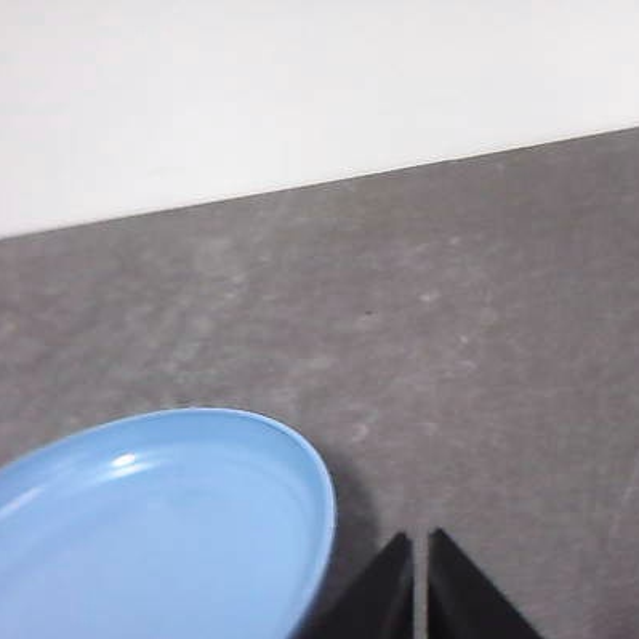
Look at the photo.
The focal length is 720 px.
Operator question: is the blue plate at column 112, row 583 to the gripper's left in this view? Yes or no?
yes
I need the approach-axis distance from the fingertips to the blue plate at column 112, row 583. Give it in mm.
146
